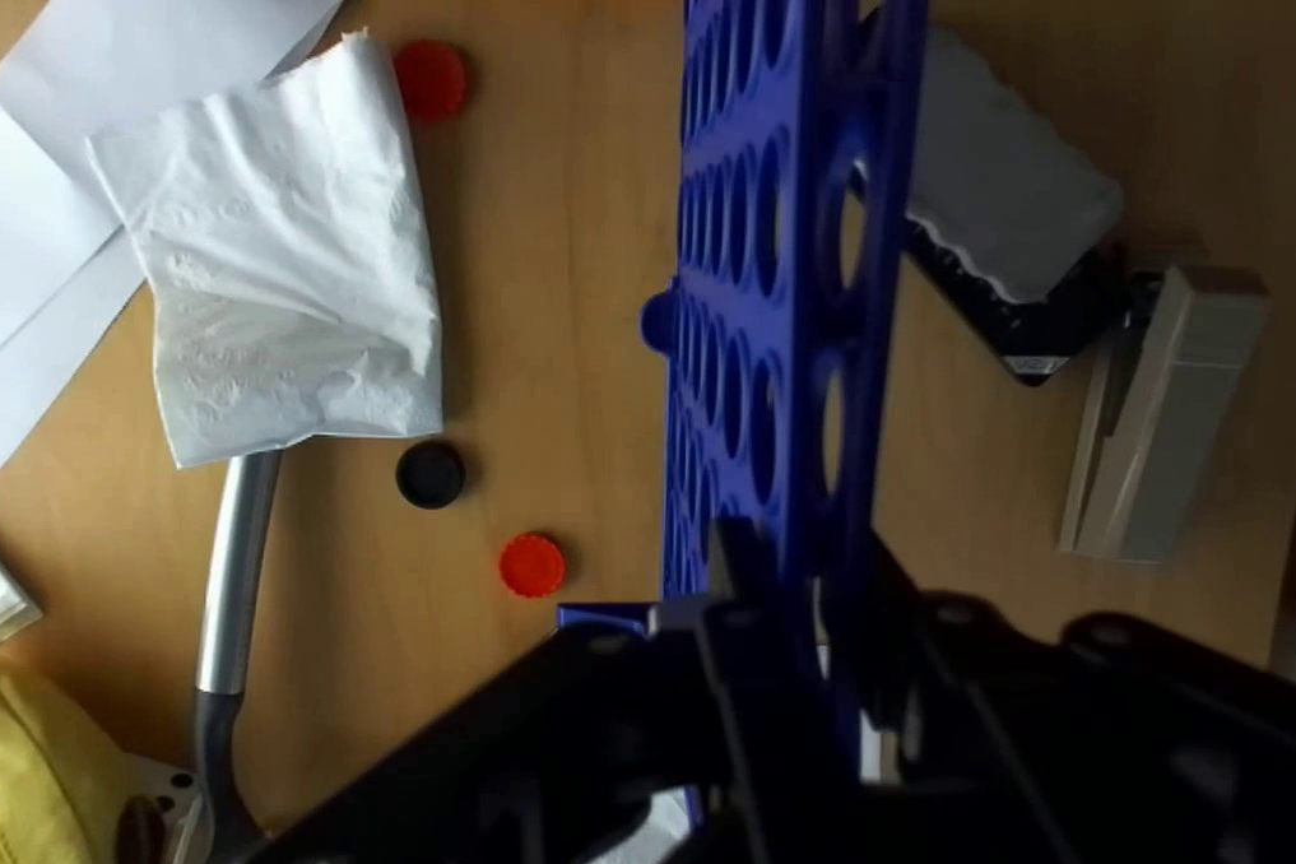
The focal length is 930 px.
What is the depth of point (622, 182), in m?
0.395
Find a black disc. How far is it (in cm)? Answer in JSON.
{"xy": [431, 475], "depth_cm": 41.9}
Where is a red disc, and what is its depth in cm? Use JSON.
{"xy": [431, 79], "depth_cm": 38.5}
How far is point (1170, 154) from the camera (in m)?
0.391
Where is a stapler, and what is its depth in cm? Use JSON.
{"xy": [1164, 414], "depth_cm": 36.6}
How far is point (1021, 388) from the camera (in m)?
0.416
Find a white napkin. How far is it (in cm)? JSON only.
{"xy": [297, 280], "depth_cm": 40.2}
